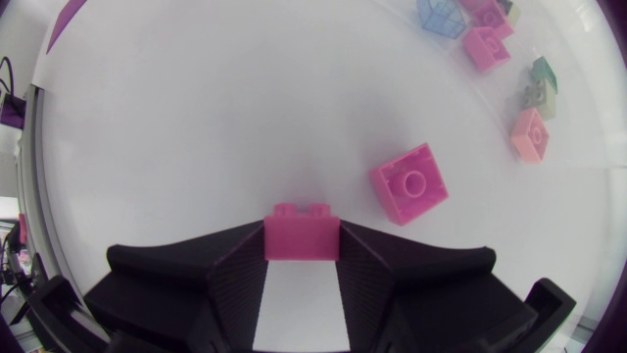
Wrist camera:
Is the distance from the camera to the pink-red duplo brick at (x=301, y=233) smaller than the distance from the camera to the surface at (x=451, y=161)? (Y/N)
Y
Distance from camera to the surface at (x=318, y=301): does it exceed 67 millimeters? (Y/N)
Y
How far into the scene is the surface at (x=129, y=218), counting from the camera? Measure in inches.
4.8 inches.
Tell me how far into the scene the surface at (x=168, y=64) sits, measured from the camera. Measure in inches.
5.3 inches.
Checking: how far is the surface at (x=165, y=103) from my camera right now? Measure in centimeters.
About 13.0 centimeters from the camera.
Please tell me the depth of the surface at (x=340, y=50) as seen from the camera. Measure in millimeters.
Estimated at 130 millimeters.
